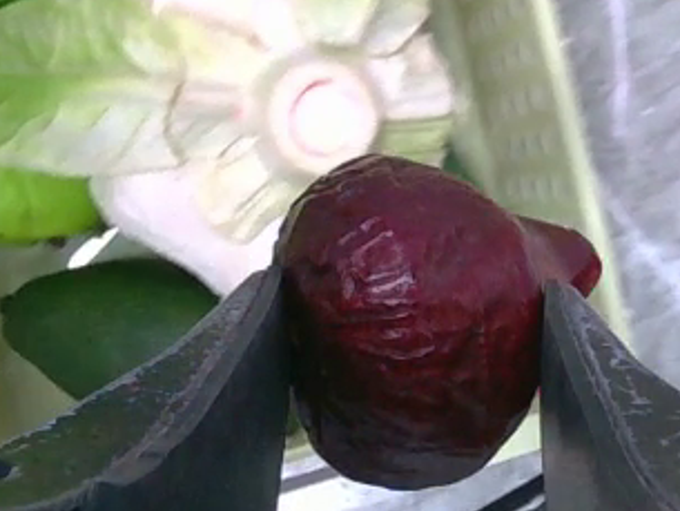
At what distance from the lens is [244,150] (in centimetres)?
27.1

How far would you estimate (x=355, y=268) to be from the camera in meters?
0.13

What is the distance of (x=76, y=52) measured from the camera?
0.27m

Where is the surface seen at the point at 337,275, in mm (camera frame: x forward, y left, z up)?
(133, 0, -3)

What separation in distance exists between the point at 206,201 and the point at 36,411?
4.77 inches

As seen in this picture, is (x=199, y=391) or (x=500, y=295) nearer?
(x=199, y=391)

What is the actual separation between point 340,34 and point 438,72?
36mm

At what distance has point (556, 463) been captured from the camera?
0.374ft

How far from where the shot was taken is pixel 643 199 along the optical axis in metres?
0.37

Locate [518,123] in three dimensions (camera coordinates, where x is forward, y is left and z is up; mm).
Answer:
(322, -61, 45)

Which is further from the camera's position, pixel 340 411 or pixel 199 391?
pixel 340 411

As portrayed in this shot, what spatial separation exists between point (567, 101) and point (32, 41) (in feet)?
0.50

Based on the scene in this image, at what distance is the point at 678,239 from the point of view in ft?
1.23

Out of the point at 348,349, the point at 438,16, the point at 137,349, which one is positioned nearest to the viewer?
the point at 348,349

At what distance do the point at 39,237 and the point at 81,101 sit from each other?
0.05 metres

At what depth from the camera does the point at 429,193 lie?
13.8 centimetres

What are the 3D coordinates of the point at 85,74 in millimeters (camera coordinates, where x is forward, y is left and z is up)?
(266, 67, 49)

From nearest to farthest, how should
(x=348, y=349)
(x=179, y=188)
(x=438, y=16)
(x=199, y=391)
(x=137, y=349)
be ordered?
(x=199, y=391) < (x=348, y=349) < (x=179, y=188) < (x=137, y=349) < (x=438, y=16)

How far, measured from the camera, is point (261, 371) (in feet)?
0.39

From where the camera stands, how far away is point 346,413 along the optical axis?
0.14 m

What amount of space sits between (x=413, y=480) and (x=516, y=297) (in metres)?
0.03

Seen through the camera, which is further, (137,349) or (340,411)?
(137,349)

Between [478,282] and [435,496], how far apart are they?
0.26m
